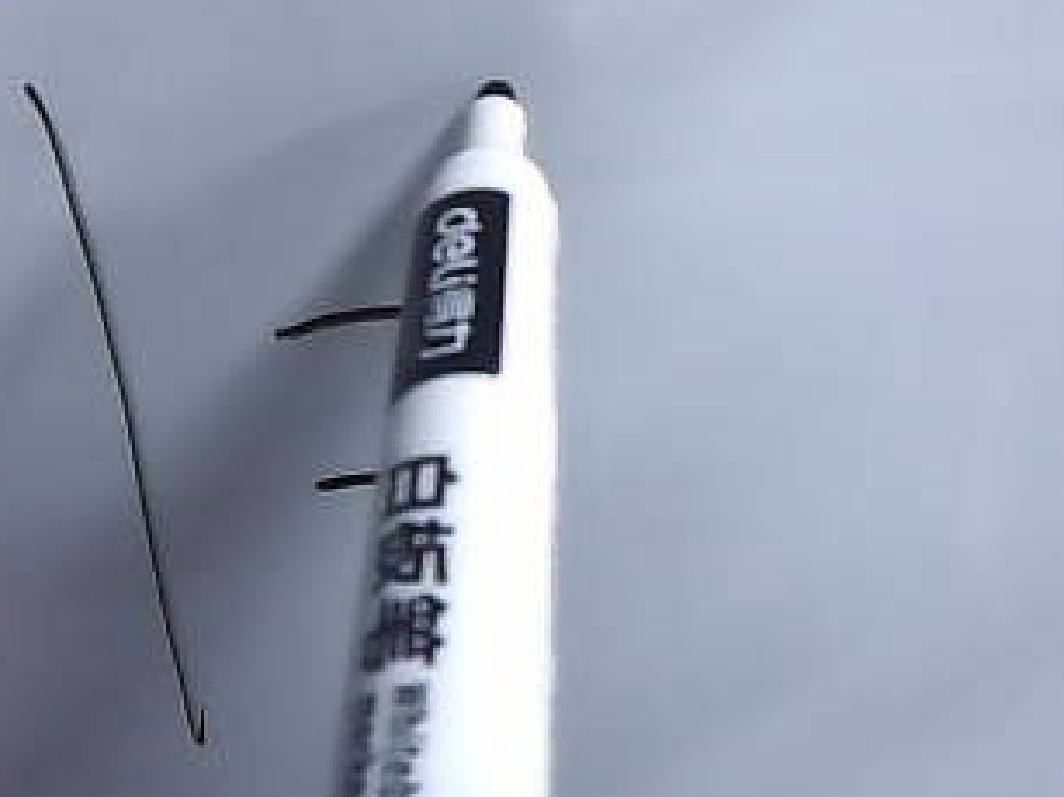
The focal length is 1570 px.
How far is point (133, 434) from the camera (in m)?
0.242
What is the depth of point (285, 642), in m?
0.259
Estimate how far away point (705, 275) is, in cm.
20.0
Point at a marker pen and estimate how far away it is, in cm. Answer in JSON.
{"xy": [441, 608], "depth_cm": 11.4}
